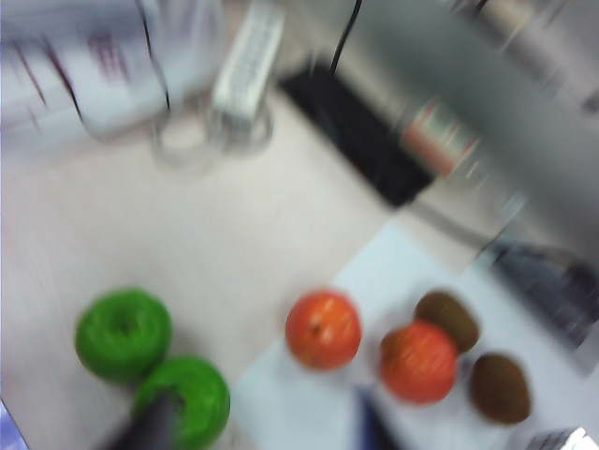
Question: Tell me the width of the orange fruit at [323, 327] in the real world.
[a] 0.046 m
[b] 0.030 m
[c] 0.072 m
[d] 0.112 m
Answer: [c] 0.072 m

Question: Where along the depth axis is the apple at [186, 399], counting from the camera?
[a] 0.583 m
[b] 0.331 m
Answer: [b] 0.331 m

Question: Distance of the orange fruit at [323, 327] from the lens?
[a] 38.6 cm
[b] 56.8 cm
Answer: [a] 38.6 cm

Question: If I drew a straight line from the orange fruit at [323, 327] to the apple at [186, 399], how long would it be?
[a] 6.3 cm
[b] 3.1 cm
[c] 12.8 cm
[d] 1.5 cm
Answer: [c] 12.8 cm

